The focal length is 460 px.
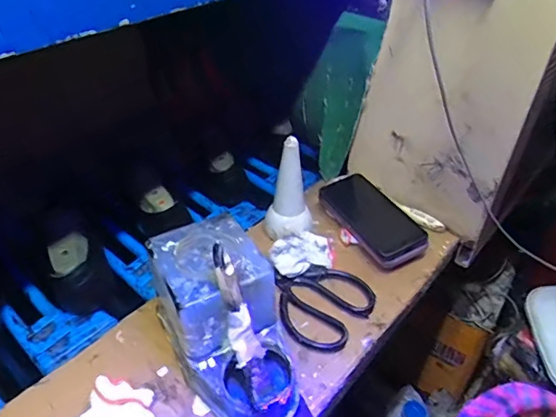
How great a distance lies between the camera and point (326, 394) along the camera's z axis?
1.558 feet

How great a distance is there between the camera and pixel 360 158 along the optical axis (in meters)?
0.719

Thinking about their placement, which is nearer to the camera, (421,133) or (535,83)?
(535,83)

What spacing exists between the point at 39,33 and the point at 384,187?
1.726 feet

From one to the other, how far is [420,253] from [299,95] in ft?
1.080

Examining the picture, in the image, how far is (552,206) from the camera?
124.3cm

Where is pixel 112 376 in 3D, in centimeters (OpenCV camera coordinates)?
(-17.2, 17.5, 48.7)

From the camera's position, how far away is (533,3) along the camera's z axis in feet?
1.463

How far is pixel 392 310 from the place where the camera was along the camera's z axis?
553 mm

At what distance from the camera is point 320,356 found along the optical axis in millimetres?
503

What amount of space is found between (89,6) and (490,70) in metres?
0.410

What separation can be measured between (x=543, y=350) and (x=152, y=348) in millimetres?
569

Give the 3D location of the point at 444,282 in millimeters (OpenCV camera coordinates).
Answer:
(387, 173, 1071)

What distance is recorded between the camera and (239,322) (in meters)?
0.416

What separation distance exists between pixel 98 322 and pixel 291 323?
0.237 m

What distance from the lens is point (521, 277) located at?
3.486ft

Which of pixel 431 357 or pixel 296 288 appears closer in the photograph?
pixel 296 288

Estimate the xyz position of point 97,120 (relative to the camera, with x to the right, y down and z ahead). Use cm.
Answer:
(-26.5, -13.0, 68.9)

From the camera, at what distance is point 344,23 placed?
2.012 feet

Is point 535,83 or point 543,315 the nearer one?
point 535,83

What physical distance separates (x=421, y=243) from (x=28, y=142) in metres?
0.562

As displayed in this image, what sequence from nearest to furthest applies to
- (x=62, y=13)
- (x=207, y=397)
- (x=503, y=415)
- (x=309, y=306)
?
(x=503, y=415) < (x=62, y=13) < (x=207, y=397) < (x=309, y=306)

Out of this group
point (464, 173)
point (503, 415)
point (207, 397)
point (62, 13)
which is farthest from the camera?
point (464, 173)
